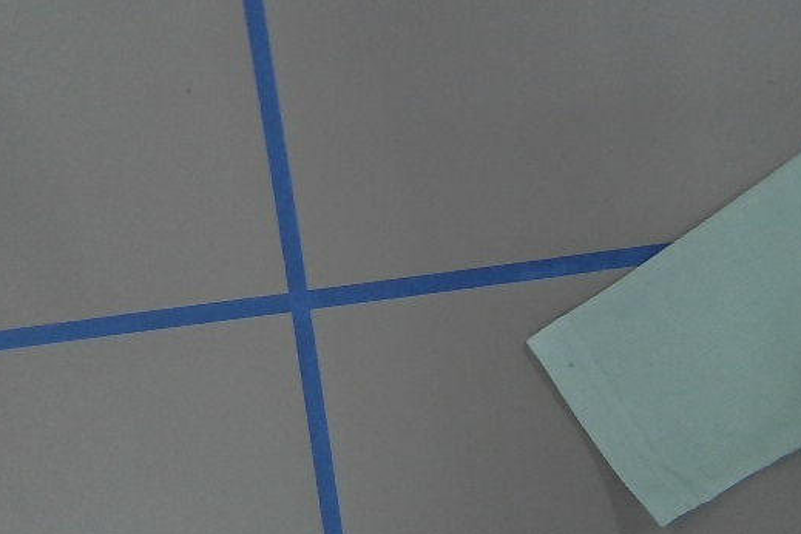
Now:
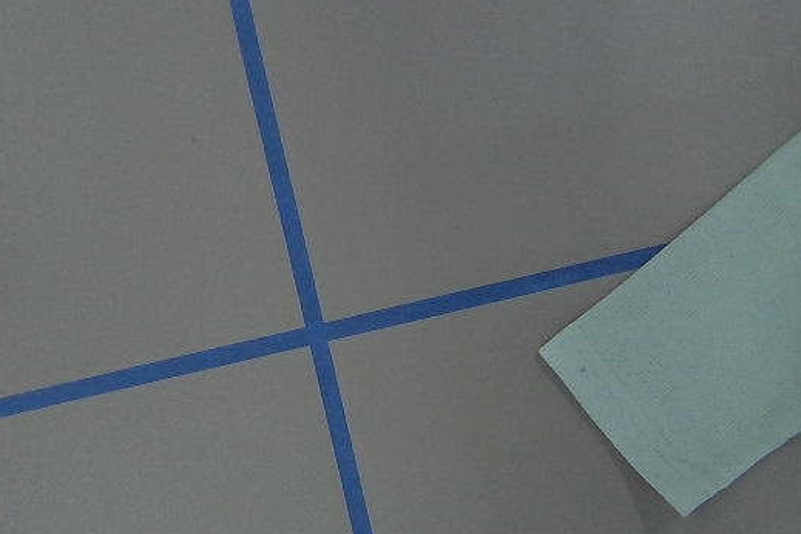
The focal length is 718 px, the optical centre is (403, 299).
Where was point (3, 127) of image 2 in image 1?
[65, 44]
